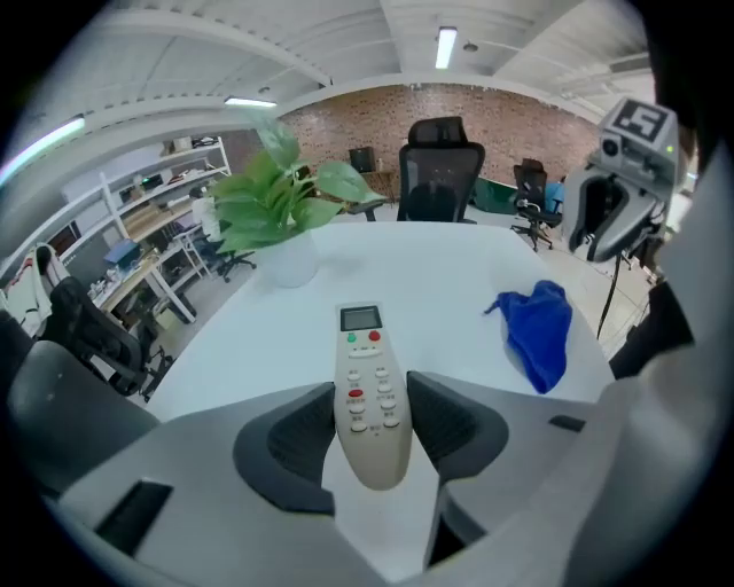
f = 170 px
How long would a straight line from the remote at (369, 390) to the spot at pixel (254, 284) be, in cm? Round it. Leave out the unit.
31
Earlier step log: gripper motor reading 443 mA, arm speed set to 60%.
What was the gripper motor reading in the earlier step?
The gripper motor reading was 443 mA.
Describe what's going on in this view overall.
A gripper with dark fingertips holds a pale remote with a small screen over a white table. A potted plant and a blue pouch or cloth are also on the table, and another gripper is visible at the right. Behind are office chairs, shelving and a brick wall.
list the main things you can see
I can see a remote, a potted plant, a blue pouch or cloth, a white table, office chairs, shelves and robot grippers.
Need to know the nearer one: the remote at (369, 390) or the spot at pixel (525, 268).
remote at (369, 390)
Checking: how far is the spot at pixel (356, 135) from my camera right now, in cm? Round it. Leave out the unit.
273
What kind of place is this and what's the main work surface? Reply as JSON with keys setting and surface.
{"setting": "indoor office or workshop", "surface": "white table"}
